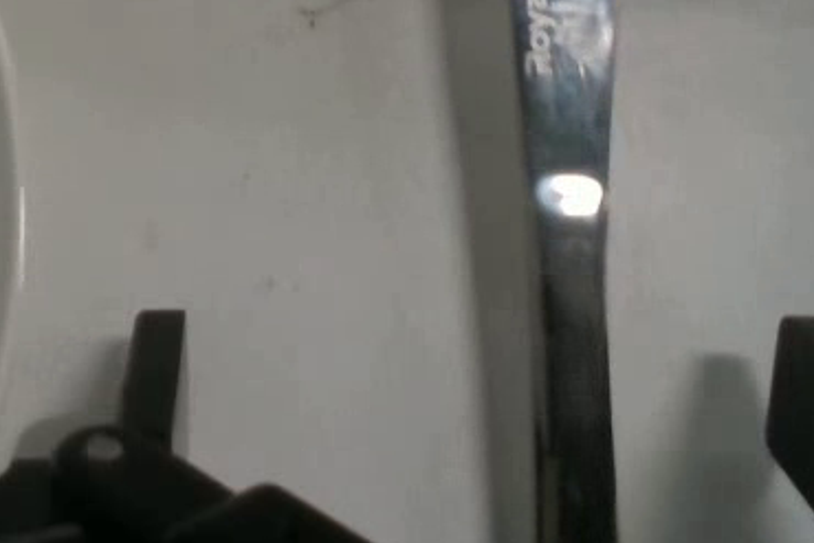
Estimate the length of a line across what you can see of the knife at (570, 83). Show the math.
True size ≈ 1.3 cm
Endpoints: (520, 85), (613, 83)
Apparent size = √((613 − 520)² + (85 − 83)²) = 93 px
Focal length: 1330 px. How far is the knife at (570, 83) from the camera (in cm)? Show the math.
Depth = focal length × true size / apparent size = 1330 × 1.3 / 93 = 18.6 cm
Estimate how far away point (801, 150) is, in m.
0.21
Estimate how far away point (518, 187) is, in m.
0.20
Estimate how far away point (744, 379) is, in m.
0.20
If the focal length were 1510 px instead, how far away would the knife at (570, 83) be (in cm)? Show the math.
Depth = focal length × true size / apparent size = 1510 × 1.3 / 93 = 21.1 cm
